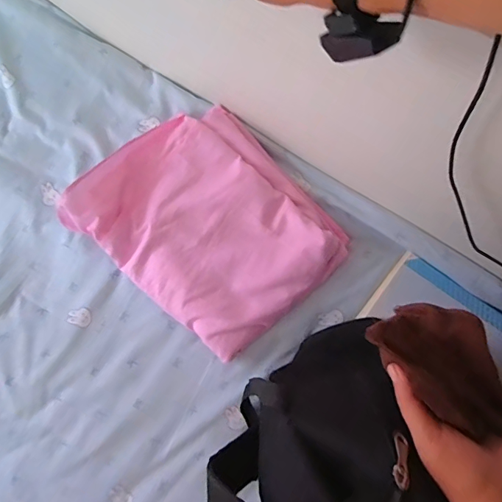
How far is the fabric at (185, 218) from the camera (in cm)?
70.5
